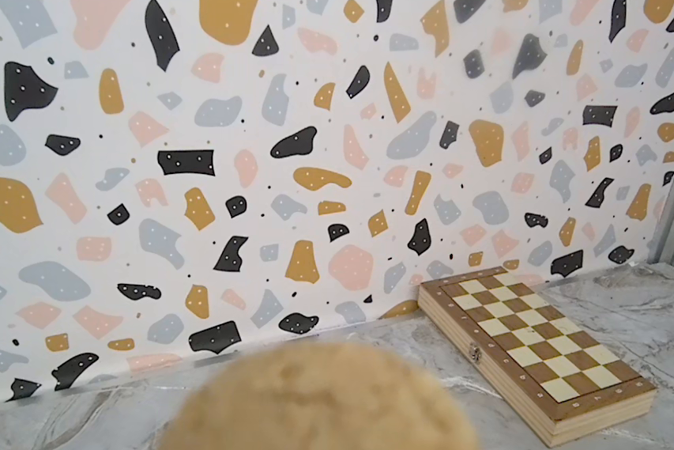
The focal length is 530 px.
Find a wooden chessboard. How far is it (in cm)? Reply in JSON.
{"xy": [574, 389], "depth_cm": 50.3}
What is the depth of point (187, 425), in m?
0.07
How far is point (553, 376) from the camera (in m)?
0.52
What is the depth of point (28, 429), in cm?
49.2
